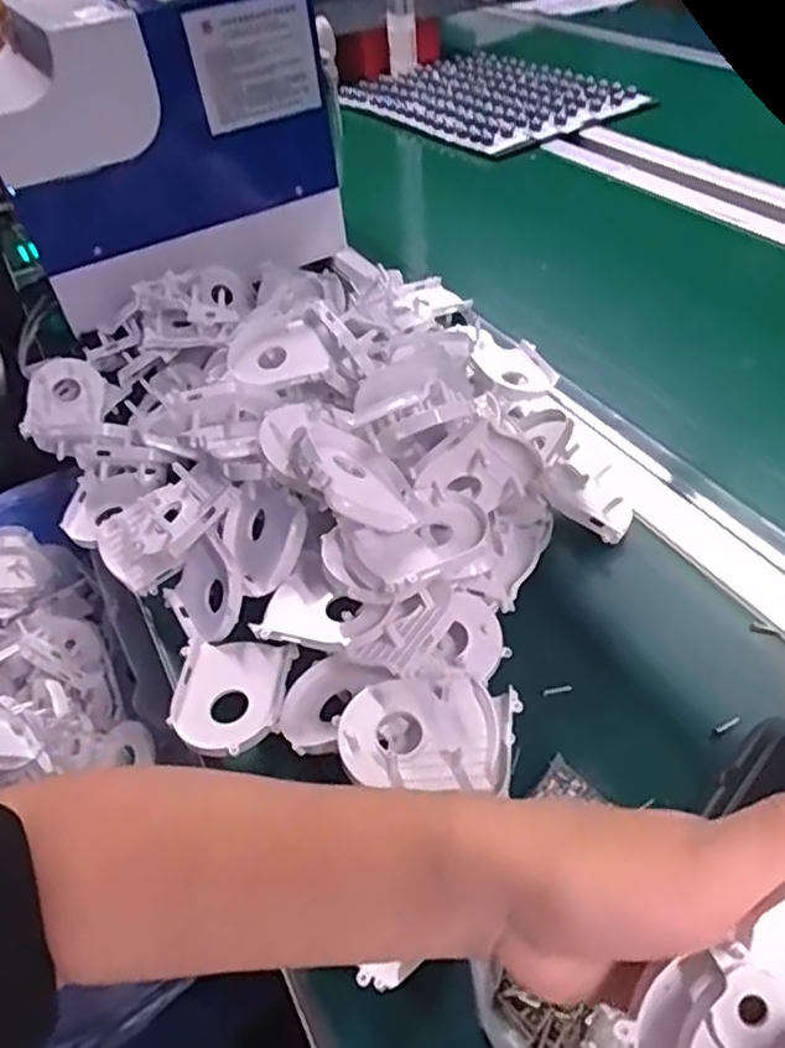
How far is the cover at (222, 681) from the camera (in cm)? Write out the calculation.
Edges: (172, 698), (283, 698)
Actual size ~ 6.9 cm
Size in pixels = 283 - 172 = 111 px
Focal length ~ 720 px
Distance = focal length * actual size / size in pixels = 720 * 6.9 / 111 = 44.8 cm
